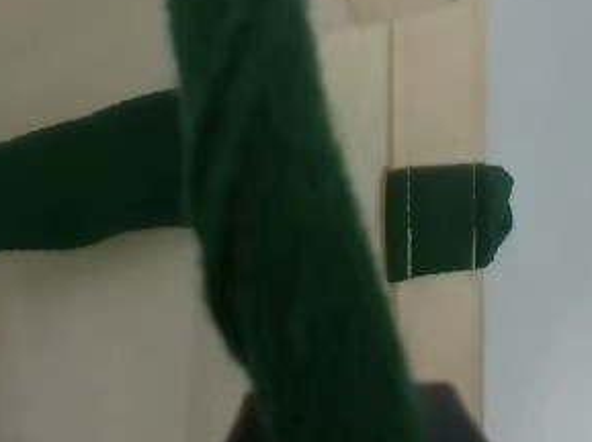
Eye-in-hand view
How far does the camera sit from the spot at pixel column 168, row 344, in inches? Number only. 15
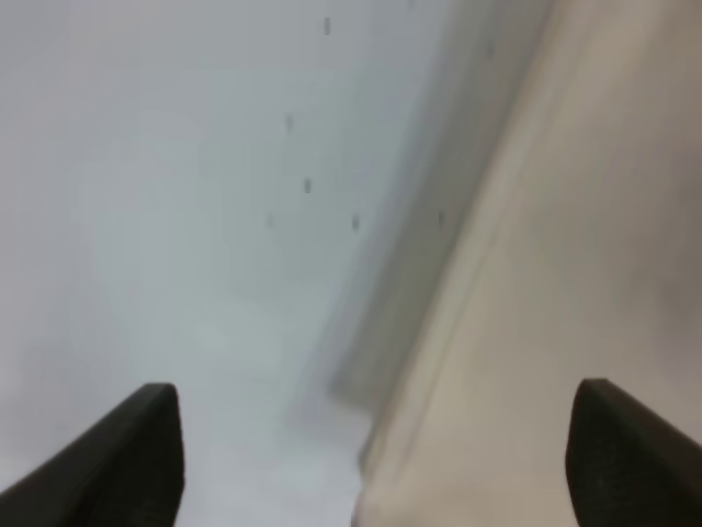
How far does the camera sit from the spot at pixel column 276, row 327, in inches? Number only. 11
